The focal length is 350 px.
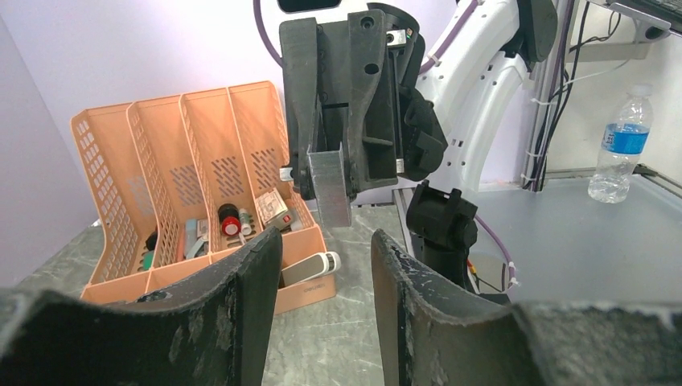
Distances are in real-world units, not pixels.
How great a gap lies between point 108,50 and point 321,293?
606 mm

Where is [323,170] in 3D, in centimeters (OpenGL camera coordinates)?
(-0.6, 0.9, -13.0)

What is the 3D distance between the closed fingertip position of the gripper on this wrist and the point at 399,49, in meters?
0.13

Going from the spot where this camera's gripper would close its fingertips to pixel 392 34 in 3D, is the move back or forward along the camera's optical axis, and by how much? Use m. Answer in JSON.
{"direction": "forward", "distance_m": 0.061}

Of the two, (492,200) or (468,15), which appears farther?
(492,200)

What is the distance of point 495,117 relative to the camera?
43.0cm

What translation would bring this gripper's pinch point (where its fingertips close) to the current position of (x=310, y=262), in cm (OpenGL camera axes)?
(-3.5, -7.6, -33.4)

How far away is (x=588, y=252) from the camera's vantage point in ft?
1.80

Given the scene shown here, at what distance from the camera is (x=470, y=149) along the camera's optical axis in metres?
0.43

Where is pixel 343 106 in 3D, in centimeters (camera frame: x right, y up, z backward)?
(0.2, 5.2, -20.4)

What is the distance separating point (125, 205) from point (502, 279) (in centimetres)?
67.1

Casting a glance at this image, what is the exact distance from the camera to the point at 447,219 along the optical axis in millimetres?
436

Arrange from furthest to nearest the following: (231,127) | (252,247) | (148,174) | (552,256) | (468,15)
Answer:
(231,127) > (148,174) > (552,256) > (468,15) > (252,247)

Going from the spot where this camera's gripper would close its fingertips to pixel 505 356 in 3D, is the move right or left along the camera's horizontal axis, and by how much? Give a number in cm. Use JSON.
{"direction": "right", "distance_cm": 2.5}

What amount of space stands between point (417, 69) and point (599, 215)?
53.7 cm

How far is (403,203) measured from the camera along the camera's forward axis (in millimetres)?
732

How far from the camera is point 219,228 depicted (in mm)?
674

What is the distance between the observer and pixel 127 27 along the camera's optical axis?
0.63 m

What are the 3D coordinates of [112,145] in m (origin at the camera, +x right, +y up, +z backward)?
(-0.410, 0.088, -0.618)

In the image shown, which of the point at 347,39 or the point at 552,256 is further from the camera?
the point at 552,256

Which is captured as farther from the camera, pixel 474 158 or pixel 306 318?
pixel 306 318

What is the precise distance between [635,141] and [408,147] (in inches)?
20.93

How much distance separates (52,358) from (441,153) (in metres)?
0.33

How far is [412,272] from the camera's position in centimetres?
9.7

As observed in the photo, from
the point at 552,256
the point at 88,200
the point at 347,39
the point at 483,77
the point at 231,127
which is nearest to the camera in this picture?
the point at 347,39

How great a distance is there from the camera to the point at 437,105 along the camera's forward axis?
0.35 meters

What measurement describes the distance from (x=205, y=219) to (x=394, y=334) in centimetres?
69.8
